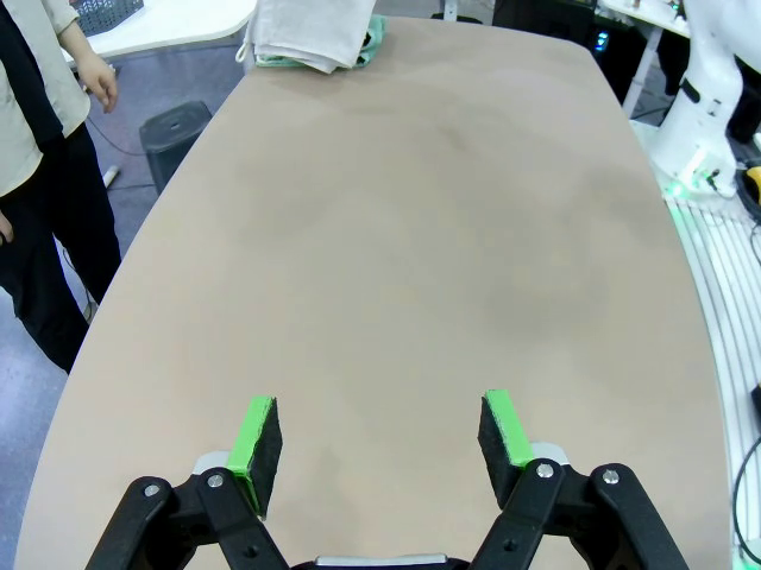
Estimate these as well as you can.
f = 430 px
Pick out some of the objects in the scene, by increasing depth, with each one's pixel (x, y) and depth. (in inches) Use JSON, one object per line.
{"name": "white towel", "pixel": [326, 36], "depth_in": 21.6}
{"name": "green towel", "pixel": [376, 31], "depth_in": 24.0}
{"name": "black plastic stool", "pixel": [167, 138], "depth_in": 50.0}
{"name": "black computer tower", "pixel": [617, 49], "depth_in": 69.8}

